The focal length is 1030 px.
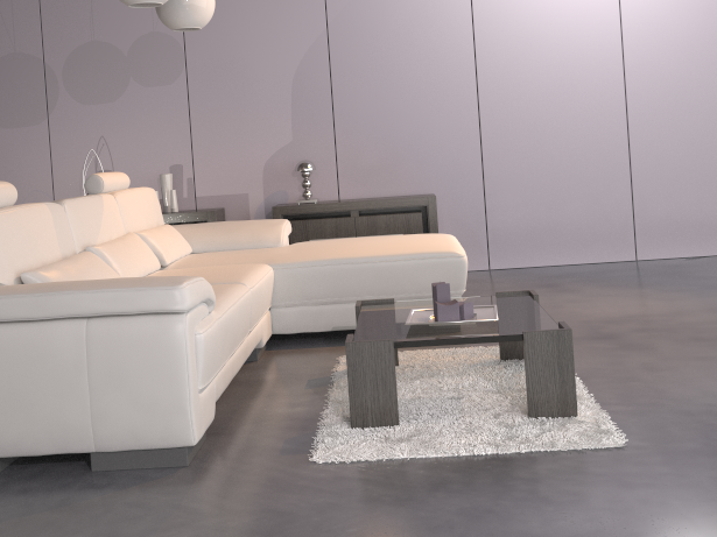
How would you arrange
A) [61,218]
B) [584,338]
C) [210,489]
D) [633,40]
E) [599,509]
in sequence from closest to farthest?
[599,509] < [210,489] < [61,218] < [584,338] < [633,40]

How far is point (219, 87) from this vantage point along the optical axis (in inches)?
278

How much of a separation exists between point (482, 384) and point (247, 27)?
406 centimetres

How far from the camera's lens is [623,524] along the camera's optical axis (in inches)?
93.4

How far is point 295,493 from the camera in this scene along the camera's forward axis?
274 centimetres

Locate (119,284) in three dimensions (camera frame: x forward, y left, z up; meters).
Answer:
(3.00, 0.69, -0.05)

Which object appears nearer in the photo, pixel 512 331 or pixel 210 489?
pixel 210 489

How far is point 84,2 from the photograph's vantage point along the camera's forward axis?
23.1 ft

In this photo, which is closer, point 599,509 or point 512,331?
point 599,509

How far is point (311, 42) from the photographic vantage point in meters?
7.01

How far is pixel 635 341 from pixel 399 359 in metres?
1.00

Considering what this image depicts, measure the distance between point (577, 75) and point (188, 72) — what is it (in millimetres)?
2681

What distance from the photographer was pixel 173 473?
2.98 meters

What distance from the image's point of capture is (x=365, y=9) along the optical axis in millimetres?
6972

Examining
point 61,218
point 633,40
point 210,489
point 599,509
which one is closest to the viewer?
point 599,509

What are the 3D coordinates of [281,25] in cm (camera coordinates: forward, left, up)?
(700, 53, 168)

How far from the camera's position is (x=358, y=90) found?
7039mm

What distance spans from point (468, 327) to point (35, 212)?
1.59m

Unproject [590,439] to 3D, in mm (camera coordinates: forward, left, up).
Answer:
(3012, -660, -484)

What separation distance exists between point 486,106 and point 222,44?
6.16ft

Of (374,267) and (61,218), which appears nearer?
(61,218)

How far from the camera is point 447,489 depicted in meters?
2.69

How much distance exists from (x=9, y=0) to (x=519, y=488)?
5.77 meters
